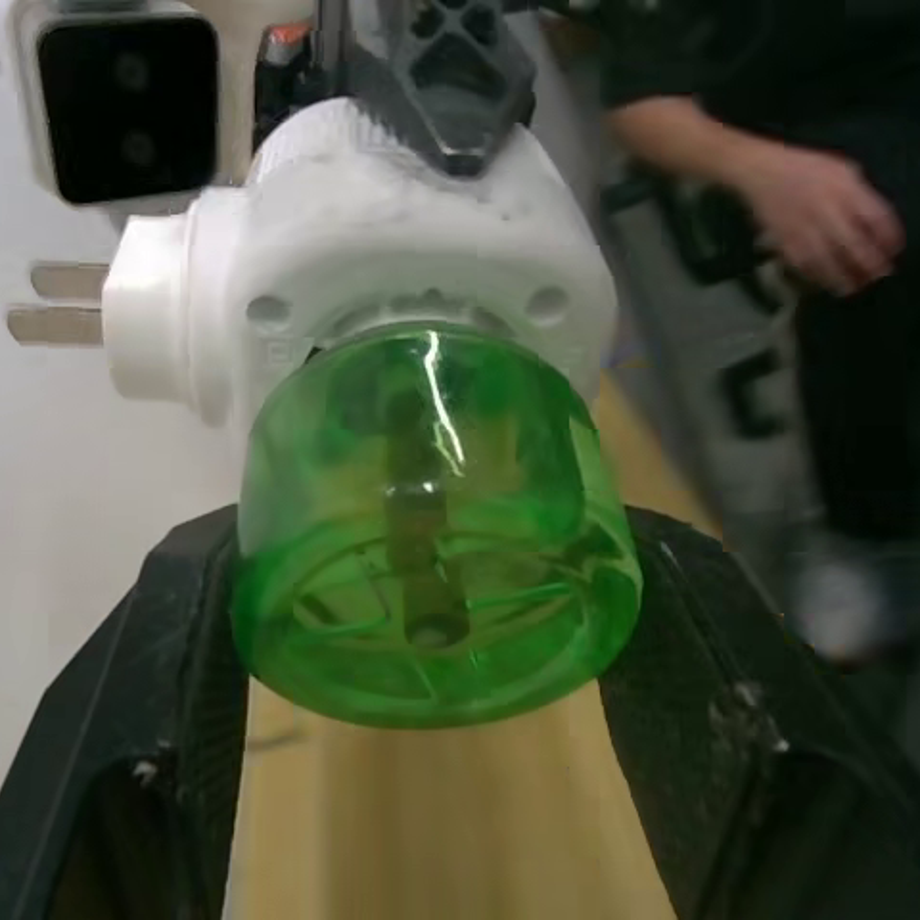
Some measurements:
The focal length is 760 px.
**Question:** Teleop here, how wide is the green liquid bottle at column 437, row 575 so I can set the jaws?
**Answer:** 3.9 cm

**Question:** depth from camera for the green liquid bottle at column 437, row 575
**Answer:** 7.1 cm

